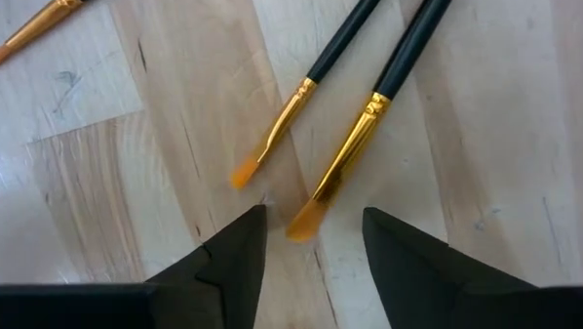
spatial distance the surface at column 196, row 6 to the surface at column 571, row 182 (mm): 138
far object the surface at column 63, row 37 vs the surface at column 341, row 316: surface at column 341, row 316
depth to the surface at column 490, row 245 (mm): 113
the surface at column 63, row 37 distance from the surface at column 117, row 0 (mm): 20
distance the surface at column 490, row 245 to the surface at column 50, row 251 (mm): 156
